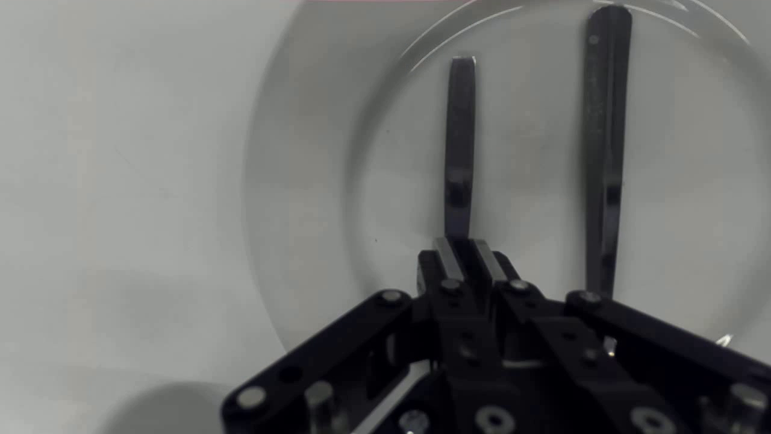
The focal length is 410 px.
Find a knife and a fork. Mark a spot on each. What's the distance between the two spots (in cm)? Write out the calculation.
Knife: at (461, 120), depth ~ 17.3 cm
Fork: at (608, 120), depth ~ 16.6 cm
Difference in the image plane ~ 5.8 cm
Depth difference = 17.3 - 16.6 = 0.7 cm
Distance = sqrt(difference in the image plane**2 + depth difference**2) = sqrt(5.8**2 + 0.7**2) = 5.8 cm
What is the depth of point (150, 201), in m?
0.20
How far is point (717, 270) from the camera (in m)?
0.17
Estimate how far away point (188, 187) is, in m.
0.20
